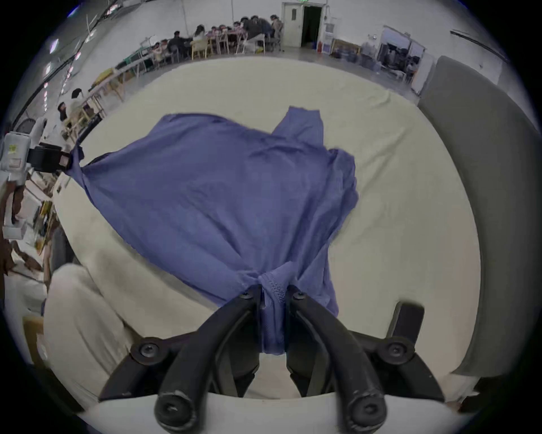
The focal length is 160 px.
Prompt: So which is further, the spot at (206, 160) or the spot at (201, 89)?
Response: The spot at (201, 89)

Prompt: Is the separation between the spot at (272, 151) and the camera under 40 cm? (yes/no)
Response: Yes

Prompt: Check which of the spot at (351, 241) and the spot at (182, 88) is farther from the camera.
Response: The spot at (182, 88)

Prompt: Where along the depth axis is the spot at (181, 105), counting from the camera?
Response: 41.6 cm

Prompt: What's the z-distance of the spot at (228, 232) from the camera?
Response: 22.0 cm

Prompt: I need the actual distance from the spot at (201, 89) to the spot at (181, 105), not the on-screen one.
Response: 13.7 cm

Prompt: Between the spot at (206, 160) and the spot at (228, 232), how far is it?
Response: 11.2 cm

